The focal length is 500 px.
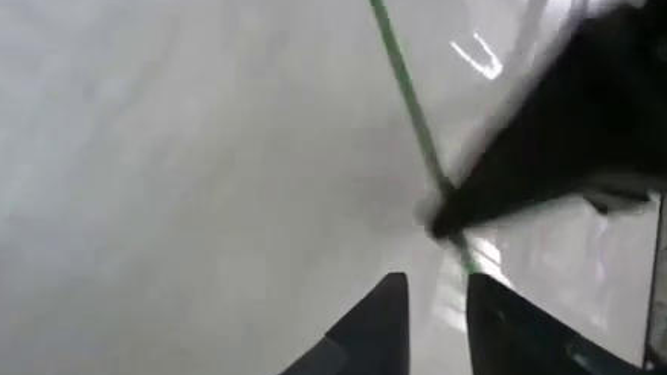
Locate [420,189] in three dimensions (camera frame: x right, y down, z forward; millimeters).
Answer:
(45, 1, 252)

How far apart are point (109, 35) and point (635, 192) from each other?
0.565ft

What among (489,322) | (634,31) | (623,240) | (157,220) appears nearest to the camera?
(489,322)

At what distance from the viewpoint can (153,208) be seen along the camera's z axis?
0.172 meters

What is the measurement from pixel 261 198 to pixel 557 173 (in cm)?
11.0

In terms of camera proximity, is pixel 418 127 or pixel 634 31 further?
pixel 418 127

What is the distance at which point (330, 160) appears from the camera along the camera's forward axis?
219 mm

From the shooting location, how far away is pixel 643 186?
13.5cm

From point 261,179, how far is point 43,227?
0.074 meters

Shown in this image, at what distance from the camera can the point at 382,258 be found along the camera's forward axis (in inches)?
9.15

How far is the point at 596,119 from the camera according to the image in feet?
0.458

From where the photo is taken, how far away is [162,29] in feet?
0.592

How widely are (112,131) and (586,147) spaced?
0.486ft

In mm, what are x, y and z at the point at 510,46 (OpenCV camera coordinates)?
(115, -92, 314)

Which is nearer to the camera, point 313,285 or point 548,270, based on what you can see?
point 313,285

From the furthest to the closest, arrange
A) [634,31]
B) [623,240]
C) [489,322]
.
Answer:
[623,240], [634,31], [489,322]

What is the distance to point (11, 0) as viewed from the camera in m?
0.155

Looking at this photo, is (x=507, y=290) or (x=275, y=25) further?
(x=275, y=25)

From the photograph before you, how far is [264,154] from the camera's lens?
200mm

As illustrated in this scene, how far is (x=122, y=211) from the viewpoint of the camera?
6.56 inches

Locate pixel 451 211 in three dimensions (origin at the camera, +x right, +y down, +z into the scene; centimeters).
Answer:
(4.0, 0.8, 16.4)

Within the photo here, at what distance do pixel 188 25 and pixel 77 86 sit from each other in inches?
1.76

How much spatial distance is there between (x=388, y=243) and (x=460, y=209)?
0.253 ft
